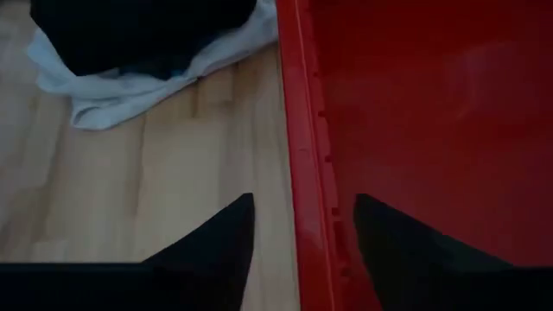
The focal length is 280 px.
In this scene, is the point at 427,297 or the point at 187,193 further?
the point at 187,193

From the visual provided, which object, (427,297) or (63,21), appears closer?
(427,297)

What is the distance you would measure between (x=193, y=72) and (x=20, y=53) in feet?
1.197

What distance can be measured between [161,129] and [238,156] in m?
0.129

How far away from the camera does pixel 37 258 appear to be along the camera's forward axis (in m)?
0.361

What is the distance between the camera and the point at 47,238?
37.0cm

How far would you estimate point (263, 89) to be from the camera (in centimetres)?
42.9

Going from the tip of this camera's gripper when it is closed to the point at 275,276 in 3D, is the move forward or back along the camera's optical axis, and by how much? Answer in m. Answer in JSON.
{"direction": "forward", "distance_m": 0.218}

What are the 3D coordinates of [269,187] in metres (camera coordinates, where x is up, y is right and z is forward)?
(-0.041, -0.011, 0.369)

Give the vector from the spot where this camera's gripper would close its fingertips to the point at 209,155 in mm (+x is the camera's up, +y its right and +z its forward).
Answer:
(19, -105, 285)

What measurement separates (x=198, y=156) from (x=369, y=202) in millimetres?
331

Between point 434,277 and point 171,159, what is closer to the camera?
point 434,277

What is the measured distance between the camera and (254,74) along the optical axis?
17.37 inches

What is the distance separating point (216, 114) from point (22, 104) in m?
0.337

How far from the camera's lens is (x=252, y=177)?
1.235 feet

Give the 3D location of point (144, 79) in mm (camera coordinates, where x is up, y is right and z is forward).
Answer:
(112, -194, 410)

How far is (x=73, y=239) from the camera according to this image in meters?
0.366

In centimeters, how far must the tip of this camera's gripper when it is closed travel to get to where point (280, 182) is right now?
26.2

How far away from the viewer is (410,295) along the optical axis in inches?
2.73

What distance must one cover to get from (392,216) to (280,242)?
272 millimetres

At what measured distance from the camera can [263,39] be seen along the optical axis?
0.403m

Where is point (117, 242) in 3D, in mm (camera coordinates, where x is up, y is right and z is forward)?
(-110, -205, 360)

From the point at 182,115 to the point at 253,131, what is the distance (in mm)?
114

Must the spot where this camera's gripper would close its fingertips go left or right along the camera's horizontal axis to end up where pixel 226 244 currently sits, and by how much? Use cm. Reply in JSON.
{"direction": "left", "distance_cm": 2.3}

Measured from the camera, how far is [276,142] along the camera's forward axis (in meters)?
0.393
